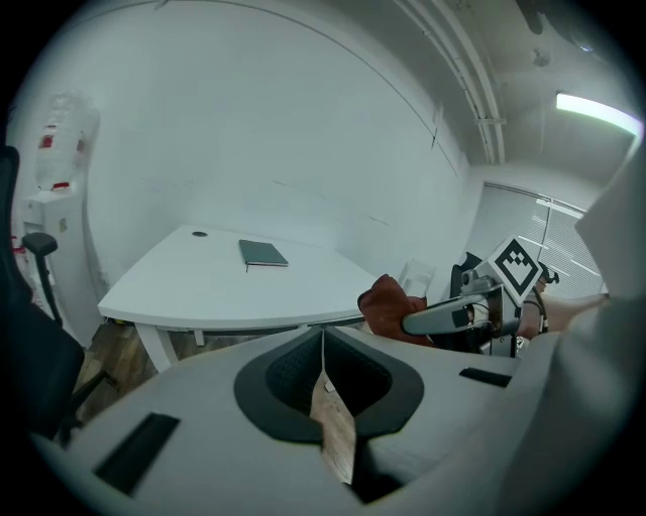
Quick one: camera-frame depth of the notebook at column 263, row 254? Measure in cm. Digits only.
56.8

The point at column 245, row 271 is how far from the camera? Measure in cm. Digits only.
44.2

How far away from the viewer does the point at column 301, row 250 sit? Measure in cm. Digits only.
82.4

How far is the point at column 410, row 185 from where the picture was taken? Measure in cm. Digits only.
126.8

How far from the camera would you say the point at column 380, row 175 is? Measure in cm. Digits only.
107.0

